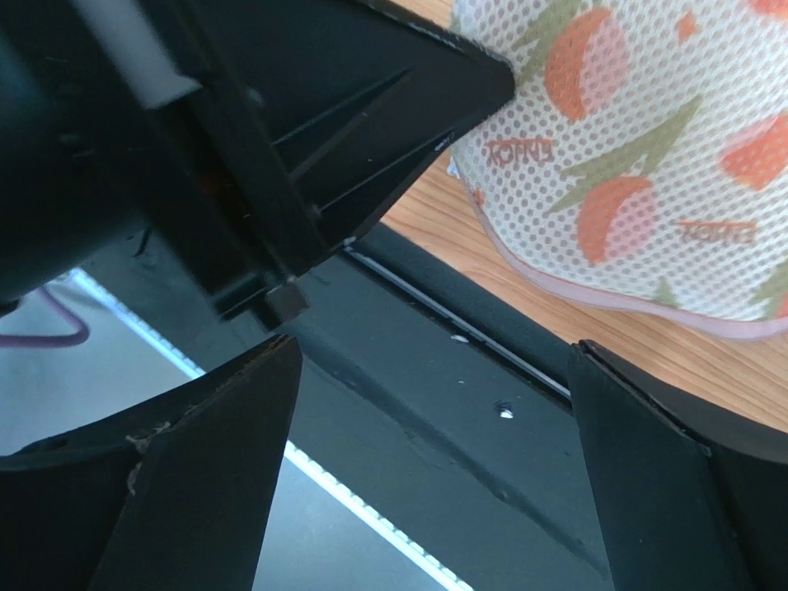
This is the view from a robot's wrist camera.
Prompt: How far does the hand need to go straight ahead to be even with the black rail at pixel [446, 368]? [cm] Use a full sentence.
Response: The forward offset of the black rail at pixel [446, 368] from the gripper's fingertips along the gripper's axis is 6 centimetres.

